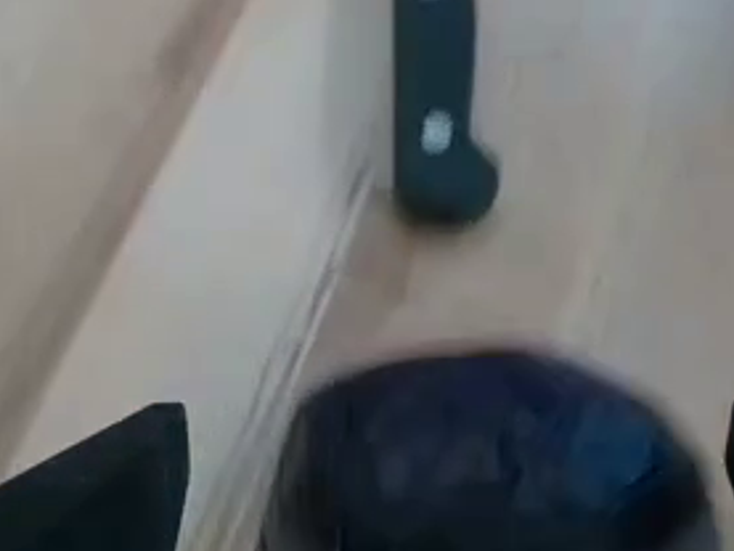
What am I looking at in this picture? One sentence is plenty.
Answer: It's a blurry close-up of a light wooden surface with a dark riveted handle at the top and a dark, shiny rounded object at the bottom, with black gripper parts at the edges.
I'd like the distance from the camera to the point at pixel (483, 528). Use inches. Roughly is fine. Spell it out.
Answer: four inches
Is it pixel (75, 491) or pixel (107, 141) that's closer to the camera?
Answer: pixel (75, 491)
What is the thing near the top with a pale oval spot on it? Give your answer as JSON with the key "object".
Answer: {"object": "a utensil handle with a rivet, probably a knife's"}
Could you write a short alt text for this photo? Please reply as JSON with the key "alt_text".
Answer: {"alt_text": "Blurry close-up of a dark utensil handle and a dark rounded object on a pale wooden surface"}
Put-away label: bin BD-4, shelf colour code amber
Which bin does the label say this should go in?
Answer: The label says it should go in bin BD-4.
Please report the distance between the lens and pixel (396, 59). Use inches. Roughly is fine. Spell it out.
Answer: seven inches
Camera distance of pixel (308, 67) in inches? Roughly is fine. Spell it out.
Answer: eight inches
